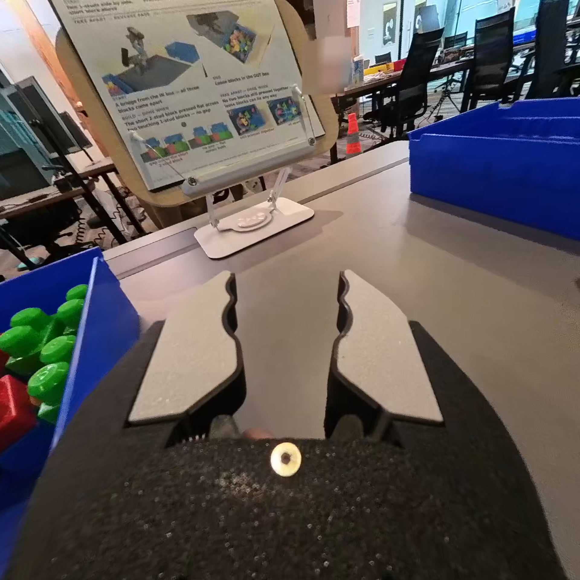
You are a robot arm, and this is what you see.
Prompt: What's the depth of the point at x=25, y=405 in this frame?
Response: It's roughly 19.6 centimeters from the lens.

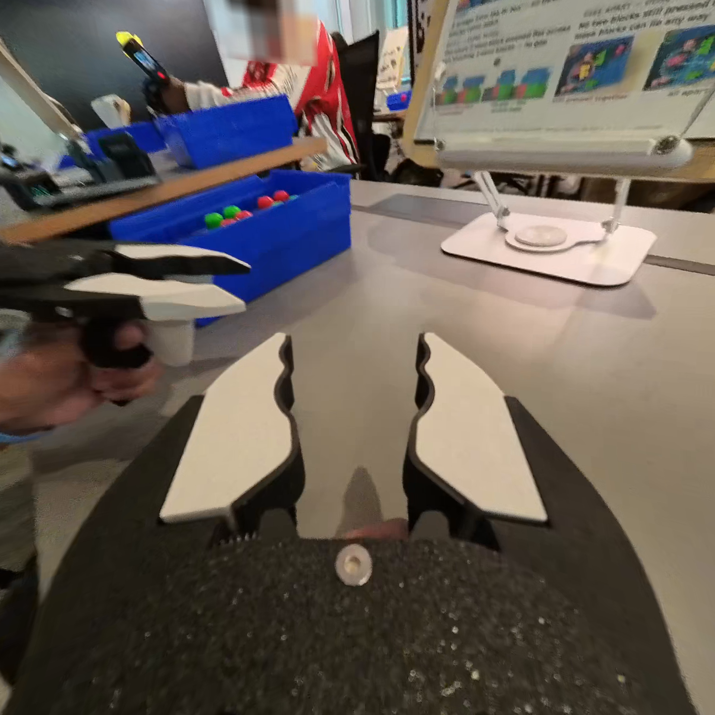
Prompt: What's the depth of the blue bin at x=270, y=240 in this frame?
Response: It's roughly 38.1 centimeters from the lens.

